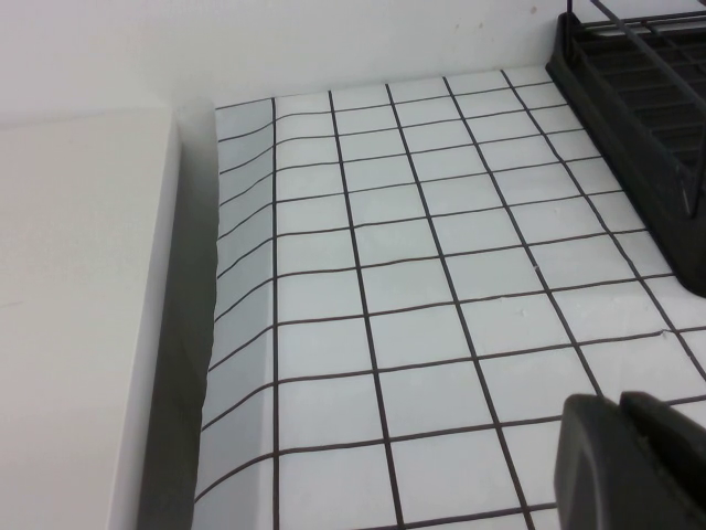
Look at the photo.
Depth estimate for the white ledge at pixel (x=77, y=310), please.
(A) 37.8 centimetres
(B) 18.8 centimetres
(A) 37.8 centimetres

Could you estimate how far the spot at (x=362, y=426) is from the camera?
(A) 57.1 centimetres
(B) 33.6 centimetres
(B) 33.6 centimetres

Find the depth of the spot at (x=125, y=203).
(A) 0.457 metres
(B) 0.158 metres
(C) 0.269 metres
(A) 0.457 metres

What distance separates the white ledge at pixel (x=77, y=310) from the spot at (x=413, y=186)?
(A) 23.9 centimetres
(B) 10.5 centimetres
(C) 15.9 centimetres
(A) 23.9 centimetres

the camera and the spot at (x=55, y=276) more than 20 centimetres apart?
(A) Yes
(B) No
(A) Yes

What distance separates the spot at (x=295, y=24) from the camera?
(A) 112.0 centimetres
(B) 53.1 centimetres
(B) 53.1 centimetres

